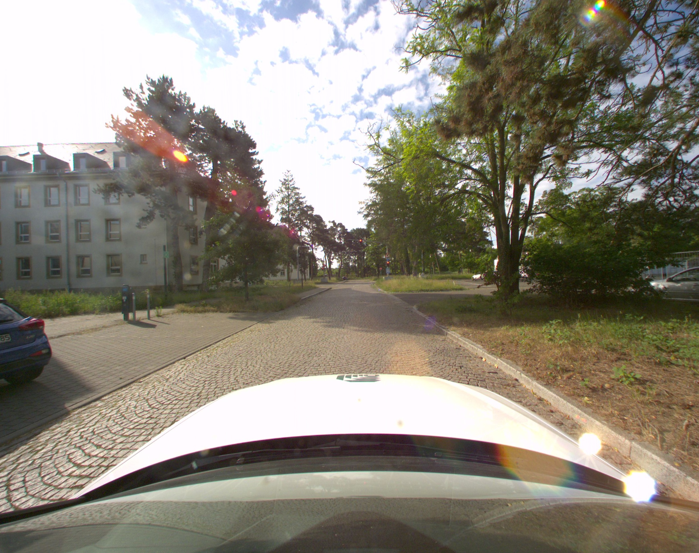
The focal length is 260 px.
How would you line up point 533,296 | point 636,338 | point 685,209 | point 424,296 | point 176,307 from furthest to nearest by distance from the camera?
point 424,296, point 176,307, point 533,296, point 685,209, point 636,338

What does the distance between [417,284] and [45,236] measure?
3649 centimetres

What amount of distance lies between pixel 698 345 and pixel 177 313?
16.1 meters

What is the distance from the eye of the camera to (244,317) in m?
11.1

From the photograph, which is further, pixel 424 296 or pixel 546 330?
pixel 424 296

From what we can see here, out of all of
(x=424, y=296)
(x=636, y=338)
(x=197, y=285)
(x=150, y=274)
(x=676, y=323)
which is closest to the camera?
(x=636, y=338)

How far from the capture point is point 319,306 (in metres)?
13.9

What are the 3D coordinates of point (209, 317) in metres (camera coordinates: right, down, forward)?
(-6.15, 1.79, 11.08)

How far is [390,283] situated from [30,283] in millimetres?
35344

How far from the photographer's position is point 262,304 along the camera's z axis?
43.3 feet

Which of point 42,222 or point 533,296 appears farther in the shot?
point 42,222

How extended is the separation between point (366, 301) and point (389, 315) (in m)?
5.40

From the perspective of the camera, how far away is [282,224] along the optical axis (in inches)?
2407

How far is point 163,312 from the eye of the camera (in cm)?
1281

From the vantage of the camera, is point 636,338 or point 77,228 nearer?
point 636,338

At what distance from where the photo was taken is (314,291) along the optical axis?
26.3 m

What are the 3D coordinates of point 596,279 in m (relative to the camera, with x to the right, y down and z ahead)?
(8.68, 0.17, 9.35)

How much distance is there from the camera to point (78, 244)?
2562 centimetres

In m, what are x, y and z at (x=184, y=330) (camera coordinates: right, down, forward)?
(-5.54, 1.77, 8.53)

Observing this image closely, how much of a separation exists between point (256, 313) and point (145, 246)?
2096 cm

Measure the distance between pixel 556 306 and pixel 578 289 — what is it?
47.0 inches

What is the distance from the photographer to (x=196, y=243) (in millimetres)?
30375

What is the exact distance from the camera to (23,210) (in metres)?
25.8
